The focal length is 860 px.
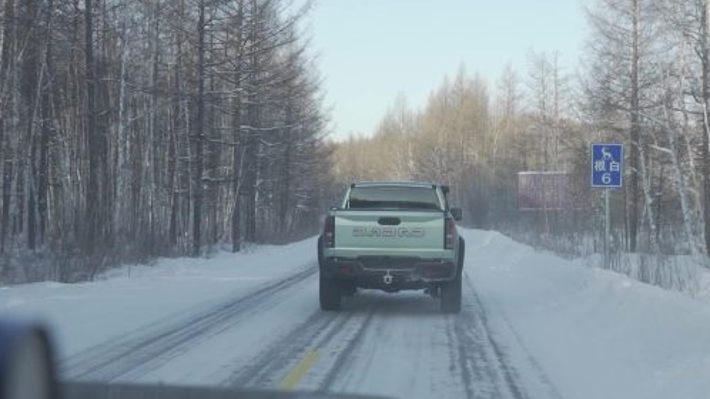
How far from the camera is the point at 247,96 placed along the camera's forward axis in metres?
34.5

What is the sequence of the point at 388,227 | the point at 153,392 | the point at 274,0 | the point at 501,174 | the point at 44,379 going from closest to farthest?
1. the point at 44,379
2. the point at 153,392
3. the point at 388,227
4. the point at 274,0
5. the point at 501,174

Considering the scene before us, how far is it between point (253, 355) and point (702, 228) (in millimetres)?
23548

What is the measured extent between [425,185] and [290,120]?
31002 millimetres

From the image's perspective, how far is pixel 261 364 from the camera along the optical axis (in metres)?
9.11

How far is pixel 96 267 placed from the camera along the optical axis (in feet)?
68.5

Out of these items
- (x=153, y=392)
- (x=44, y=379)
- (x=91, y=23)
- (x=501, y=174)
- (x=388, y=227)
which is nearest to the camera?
(x=44, y=379)

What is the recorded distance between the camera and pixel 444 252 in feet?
43.6

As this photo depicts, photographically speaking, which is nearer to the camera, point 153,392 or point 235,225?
point 153,392

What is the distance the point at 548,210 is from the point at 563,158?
14826mm

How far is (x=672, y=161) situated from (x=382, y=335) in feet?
74.7

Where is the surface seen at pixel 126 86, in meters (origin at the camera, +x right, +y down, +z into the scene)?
(-8.43, -4.17, 31.60)

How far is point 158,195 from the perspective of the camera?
4381 centimetres

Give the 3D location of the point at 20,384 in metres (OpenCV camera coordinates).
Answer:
(-0.60, 0.33, 1.54)

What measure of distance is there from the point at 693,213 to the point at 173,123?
23724 millimetres

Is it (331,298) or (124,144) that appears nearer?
(331,298)

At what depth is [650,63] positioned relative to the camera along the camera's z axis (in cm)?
3107

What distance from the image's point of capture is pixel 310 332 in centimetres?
1161

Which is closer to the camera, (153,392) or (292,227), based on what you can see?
(153,392)

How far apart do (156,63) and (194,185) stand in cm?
628

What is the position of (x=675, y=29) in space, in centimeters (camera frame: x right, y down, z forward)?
(958, -510, 2579)

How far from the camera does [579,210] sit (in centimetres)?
3829

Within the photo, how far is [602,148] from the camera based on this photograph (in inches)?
725
